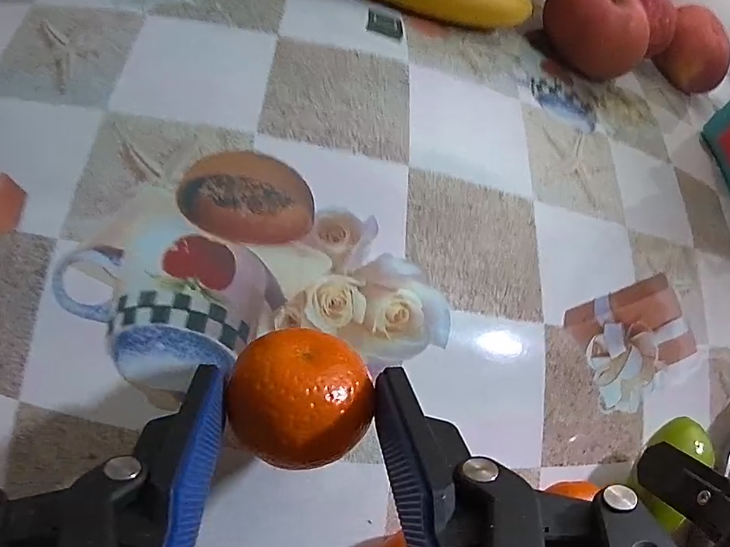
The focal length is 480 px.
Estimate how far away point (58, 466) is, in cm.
13.8
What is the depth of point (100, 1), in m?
0.22
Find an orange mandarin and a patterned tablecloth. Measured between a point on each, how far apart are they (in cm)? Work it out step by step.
Orange mandarin: at (298, 409), depth ~ 10.8 cm
Patterned tablecloth: at (365, 140), depth ~ 20.6 cm
Offset across the image ~ 9.1 cm
Depth offset = 20.6 - 10.8 = 9.8 cm
Distance = sqrt(offset across the image**2 + depth offset**2) = sqrt(9.1**2 + 9.8**2) = 13.4 cm
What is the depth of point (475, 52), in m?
0.24
